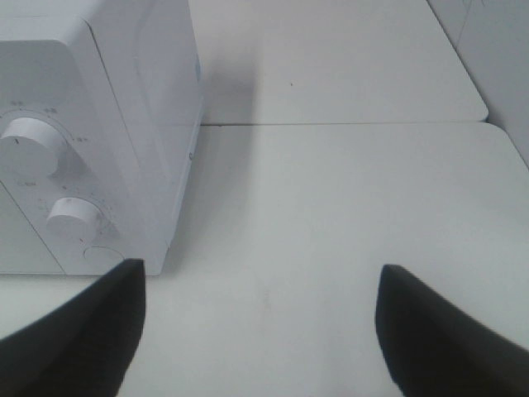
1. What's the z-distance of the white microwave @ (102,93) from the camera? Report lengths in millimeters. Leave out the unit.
269
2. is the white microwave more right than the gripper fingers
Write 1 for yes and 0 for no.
0
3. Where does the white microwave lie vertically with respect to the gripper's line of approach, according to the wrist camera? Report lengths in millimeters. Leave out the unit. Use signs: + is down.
-36
